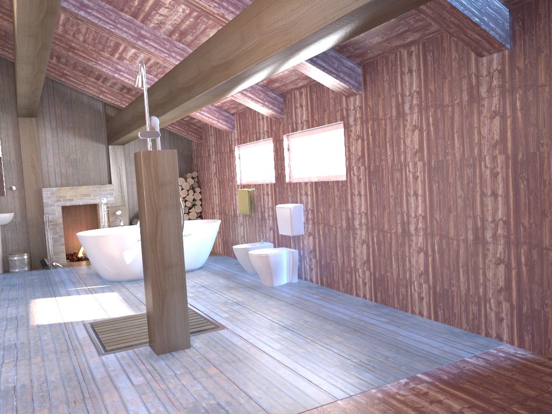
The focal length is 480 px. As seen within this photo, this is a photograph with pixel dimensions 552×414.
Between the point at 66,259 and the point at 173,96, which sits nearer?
the point at 173,96

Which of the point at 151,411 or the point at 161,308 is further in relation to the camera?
the point at 161,308

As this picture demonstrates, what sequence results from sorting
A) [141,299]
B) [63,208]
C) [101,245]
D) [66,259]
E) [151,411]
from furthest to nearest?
[63,208] > [66,259] > [101,245] > [141,299] > [151,411]

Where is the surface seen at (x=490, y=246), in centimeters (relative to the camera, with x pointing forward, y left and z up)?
(333, -149, -27)

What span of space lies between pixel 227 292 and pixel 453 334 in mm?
2558

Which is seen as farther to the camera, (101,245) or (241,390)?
(101,245)

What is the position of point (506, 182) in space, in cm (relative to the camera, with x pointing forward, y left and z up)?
(317, -153, 16)

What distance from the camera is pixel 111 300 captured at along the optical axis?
5.24m

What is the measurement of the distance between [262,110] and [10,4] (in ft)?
10.6

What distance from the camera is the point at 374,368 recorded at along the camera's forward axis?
2.98 meters

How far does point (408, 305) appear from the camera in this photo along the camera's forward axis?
4102 mm

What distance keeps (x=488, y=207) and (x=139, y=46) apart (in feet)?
12.4

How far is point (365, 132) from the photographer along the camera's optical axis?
174 inches

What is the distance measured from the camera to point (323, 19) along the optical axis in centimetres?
245

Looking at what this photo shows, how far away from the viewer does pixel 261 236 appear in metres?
6.39

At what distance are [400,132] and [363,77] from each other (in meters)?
0.72

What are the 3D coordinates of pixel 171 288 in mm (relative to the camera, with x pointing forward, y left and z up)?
(3491, 762, -596)

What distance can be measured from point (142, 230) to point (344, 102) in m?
2.34

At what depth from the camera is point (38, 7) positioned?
3.20 m

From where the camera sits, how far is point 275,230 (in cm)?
623

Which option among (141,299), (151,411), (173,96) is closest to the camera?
(151,411)

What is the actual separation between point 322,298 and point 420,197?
1513 millimetres

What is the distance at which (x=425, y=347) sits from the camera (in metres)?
3.28
